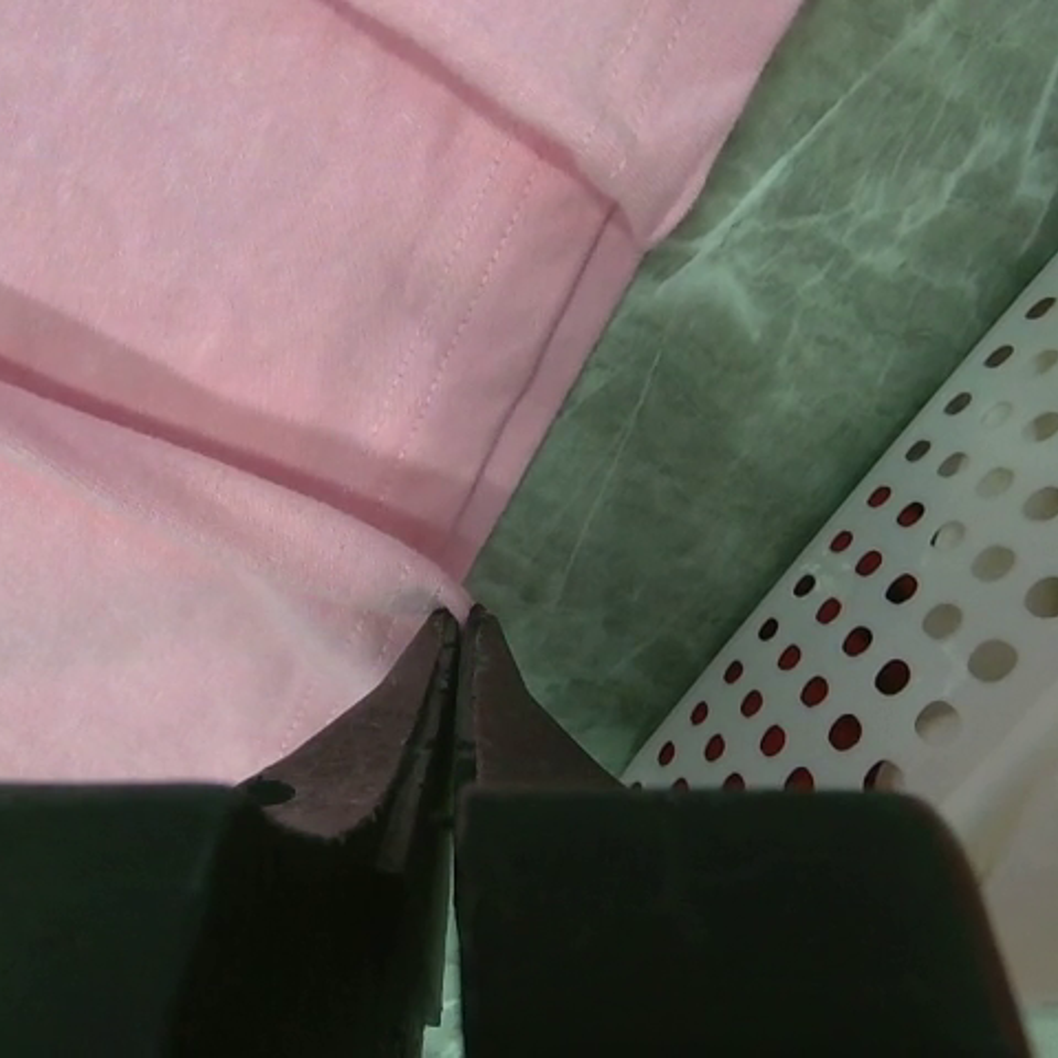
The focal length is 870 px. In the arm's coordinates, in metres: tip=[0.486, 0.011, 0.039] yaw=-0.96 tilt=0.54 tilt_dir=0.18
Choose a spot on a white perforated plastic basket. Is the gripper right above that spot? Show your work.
White perforated plastic basket: at (940, 638)
Where the gripper would land: (448, 598)
Error right in the picture ≈ 0.068 m
Error up in the picture ≈ 0.007 m, after correcting for the viewing angle (in raw pixels, the point is below the landing spot)
Picture right, in the arm's axes = (cos(yaw), sin(yaw)) = (cos(-0.96), sin(-0.96)) = (0.574, -0.819)
Picture up, in the arm's axes = (-sin(yaw), cos(yaw)) = (0.819, 0.574)
Move = error right × picture right + error up × picture up = 0.068 × (0.574, -0.819) + 0.007 × (0.819, 0.574) = (0.045, -0.052) m
Goal = tip + move = (0.486, 0.011) + (0.045, -0.052) = (0.531, -0.041) m
Distance to move = √(0.045² + (-0.052)²) = 0.069 m
Lined up (within 0.02 m)? 0.069 ≥ 0.02, so no
